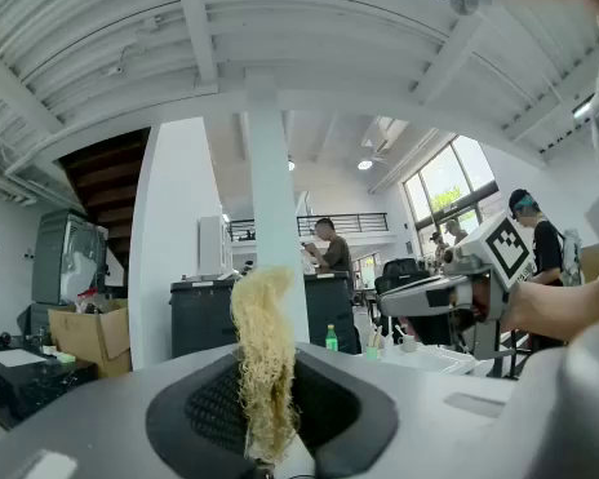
From the camera's point of view, is point [208, 253] more than 1.1 meters away? Yes or no?
yes
Could you figure out which of point [98, 319] and point [319, 74] is farther away?
point [319, 74]
How far from the camera would you say point [100, 260] is, in metres?
1.34 meters
How far into the scene is point [213, 252], counting from the camera, in metres?
2.21 meters
distance camera point [319, 176]
[metres]
6.46 meters
What's the range from the camera to point [399, 143], in metres?
5.55 meters
